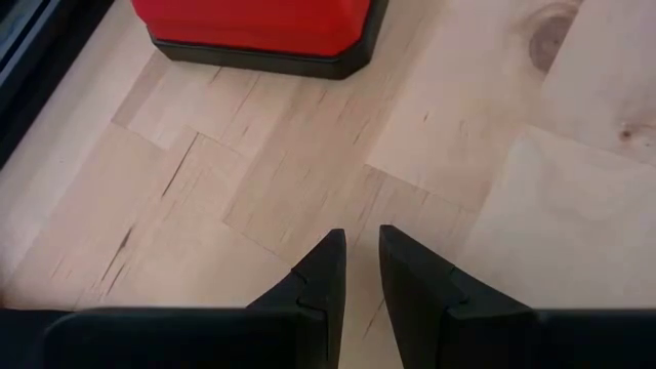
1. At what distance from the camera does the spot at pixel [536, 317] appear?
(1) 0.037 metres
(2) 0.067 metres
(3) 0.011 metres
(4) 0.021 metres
1
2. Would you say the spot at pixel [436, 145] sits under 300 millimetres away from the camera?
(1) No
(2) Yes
2
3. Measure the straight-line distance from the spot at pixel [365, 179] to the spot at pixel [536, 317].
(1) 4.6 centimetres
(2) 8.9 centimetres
2
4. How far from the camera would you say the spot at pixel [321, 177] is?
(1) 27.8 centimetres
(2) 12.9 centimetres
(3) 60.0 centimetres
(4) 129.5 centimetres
2
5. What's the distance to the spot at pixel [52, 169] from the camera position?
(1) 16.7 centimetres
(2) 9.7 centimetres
1
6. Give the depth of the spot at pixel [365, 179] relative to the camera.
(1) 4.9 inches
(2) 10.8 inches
1
